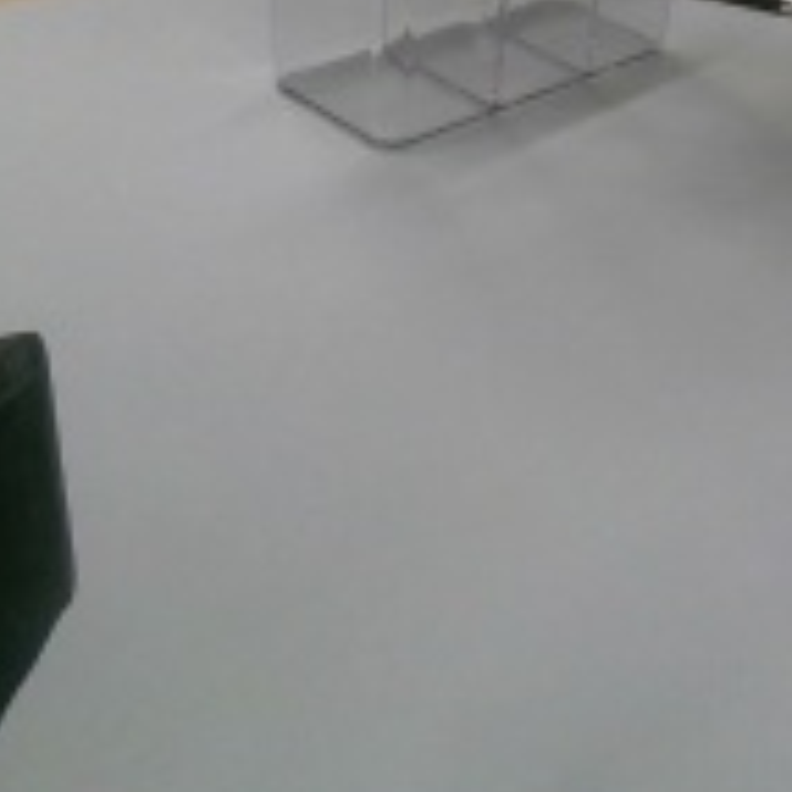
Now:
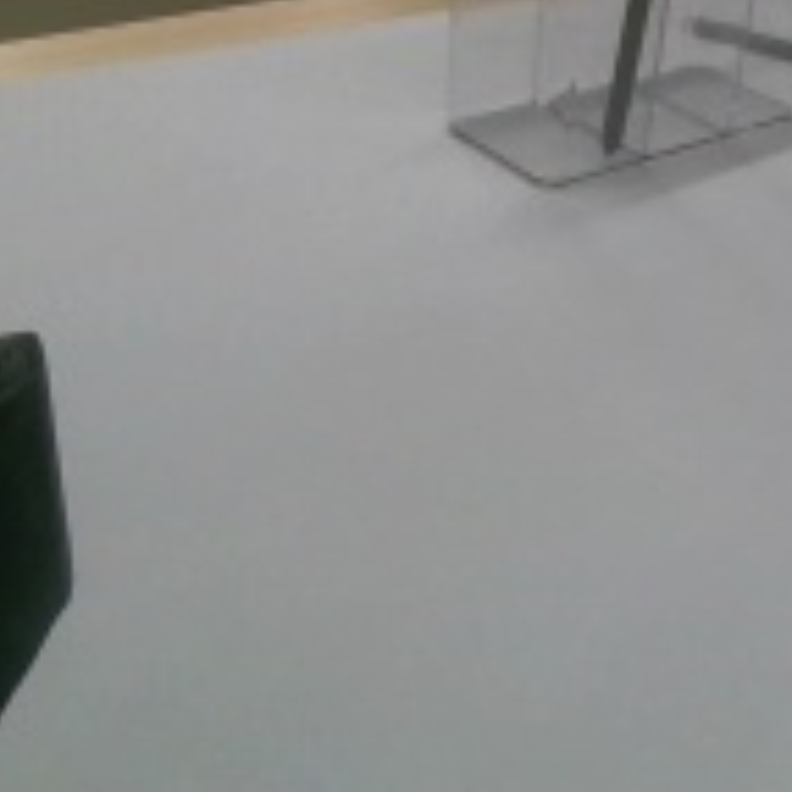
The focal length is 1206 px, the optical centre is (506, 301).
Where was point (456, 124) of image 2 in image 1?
[284, 80]
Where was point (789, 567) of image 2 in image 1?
[667, 598]
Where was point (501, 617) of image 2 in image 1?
[333, 694]
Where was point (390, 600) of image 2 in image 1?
[200, 685]
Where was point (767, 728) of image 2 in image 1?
out of view
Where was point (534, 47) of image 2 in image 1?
out of view
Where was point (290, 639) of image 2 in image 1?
[75, 750]
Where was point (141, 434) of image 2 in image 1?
out of view
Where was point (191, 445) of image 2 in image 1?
out of view
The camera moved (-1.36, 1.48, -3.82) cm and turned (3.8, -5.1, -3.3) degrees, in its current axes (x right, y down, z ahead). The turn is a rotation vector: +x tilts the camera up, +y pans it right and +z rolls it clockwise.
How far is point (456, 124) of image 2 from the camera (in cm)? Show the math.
Match in image 1: (284, 80)
Lens distortion: small
Corrected for the turn = (284, 80) rotated by (-3.8, 5.1, 3.3) degrees = (406, 155)
Parallax in x = 406 − 456 = -50 px
Pixels from centre = 406 − 506 = -100 px
Depth = (focal length × move right − pixels from centre × move ahead) / parallax = (1206 × (-1.36) − (-100) × (-3.82)) / (-50) = (-1640.16 − 382) / (-50) = -2022.16 / (-50) = 40.4 cm
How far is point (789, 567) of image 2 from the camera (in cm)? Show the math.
Match in image 1: (667, 598)
Lens distortion: small
Corrected for the turn = (667, 598) rotated by (-3.8, 5.1, 3.3) degrees = (762, 702)
Parallax in y = 702 − 567 = 135 px
Pixels from centre = 702 − 301 = 401 px
Depth = (focal length × move down − pixels from centre × move ahead) / parallax = (1206 × 1.48 − 401 × (-3.82)) / 135 = (1784.88 − (-1531.82)) / 135 = 3316.7 / 135 = 24.6 cm
